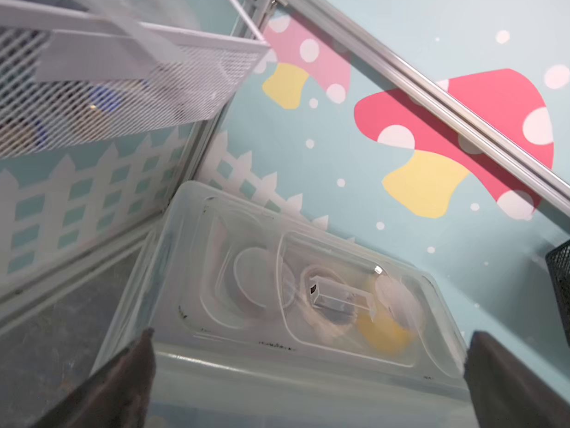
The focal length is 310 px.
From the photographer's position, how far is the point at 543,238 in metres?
0.423

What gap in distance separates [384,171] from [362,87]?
129 millimetres

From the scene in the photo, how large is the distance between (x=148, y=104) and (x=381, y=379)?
288 millimetres

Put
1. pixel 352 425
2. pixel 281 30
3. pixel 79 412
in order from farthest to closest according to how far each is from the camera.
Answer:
pixel 281 30
pixel 352 425
pixel 79 412

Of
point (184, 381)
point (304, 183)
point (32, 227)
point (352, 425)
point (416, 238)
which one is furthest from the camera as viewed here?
point (304, 183)

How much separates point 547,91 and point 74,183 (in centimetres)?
59.6

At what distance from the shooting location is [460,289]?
0.503m

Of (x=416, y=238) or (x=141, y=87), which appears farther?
(x=416, y=238)

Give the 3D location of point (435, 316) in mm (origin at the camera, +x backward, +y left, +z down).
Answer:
(-385, -188, 117)

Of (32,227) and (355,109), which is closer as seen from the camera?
(32,227)

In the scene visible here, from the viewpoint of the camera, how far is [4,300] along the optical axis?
388 mm

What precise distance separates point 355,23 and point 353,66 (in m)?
0.061

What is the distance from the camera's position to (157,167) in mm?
522

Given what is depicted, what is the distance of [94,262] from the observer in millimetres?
465

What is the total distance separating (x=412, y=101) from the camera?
0.425 metres

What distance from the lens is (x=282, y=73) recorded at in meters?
0.488

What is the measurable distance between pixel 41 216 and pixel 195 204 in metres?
0.203

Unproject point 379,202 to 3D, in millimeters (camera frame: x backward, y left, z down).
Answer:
(-503, -158, -19)

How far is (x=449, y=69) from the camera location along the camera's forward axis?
0.389 metres

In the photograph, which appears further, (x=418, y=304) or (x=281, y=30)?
(x=281, y=30)

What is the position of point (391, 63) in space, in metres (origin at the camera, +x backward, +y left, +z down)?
(-0.391, -0.144, -0.190)

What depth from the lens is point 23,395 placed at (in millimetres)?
346
